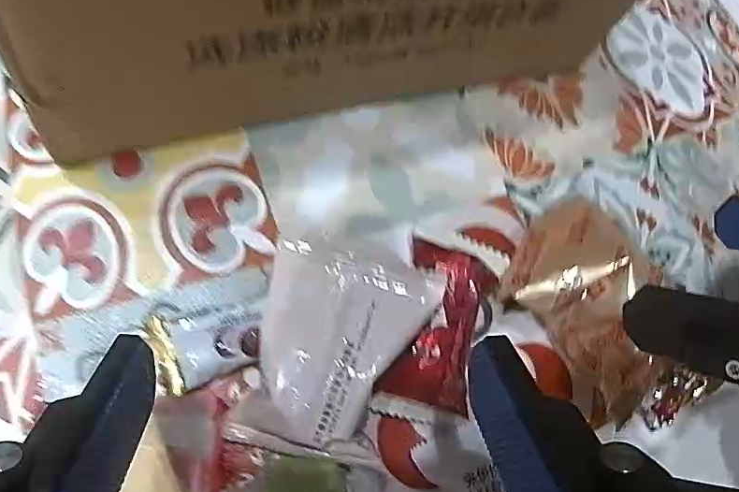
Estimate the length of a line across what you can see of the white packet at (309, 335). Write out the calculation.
True size ≈ 4.0 cm
Edges: (261, 325), (397, 355)
Size in the image = √((397 - 261)² + (355 - 325)²) = 139 px
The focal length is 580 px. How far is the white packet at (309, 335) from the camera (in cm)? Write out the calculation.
Depth = focal length × true size / size in the image = 580 × 4.0 / 139 = 16.7 cm
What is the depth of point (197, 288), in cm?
18.6
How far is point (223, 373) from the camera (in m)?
0.172
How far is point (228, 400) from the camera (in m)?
0.172
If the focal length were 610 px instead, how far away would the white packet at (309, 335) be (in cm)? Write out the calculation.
Depth = focal length × true size / size in the image = 610 × 4.0 / 139 = 17.6 cm
